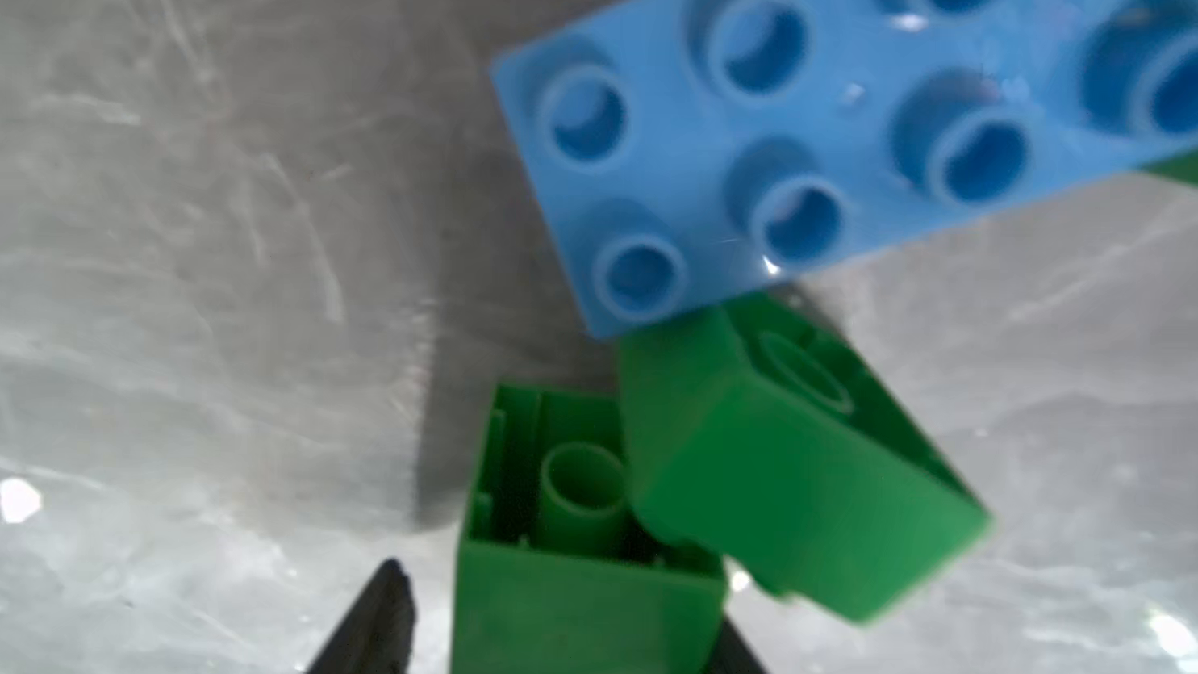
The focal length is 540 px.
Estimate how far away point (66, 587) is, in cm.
12.1
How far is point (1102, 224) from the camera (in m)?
0.073
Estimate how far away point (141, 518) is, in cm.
11.0
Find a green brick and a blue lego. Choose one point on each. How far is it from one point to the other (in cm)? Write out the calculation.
Green brick: pixel (584, 609), depth: about 6.4 cm
Blue lego: pixel (983, 38), depth: about 4.8 cm
Offset in the image plane: about 6.6 cm
Depth offset = 6.4 - 4.8 = 1.6 cm
Total distance = sqrt(offset in the image plane^2 + depth offset^2) = sqrt(6.6^2 + 1.6^2) = 6.8 cm
